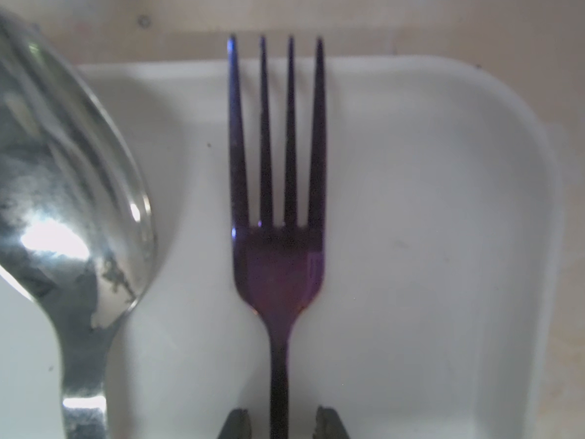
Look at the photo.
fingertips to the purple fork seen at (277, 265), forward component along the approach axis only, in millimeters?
6 mm.
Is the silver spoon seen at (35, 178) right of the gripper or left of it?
Left.
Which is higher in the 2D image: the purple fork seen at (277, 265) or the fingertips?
The purple fork seen at (277, 265).
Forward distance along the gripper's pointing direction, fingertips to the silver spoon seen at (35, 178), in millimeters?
5 mm.
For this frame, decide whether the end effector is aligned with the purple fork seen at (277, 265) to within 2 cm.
No.
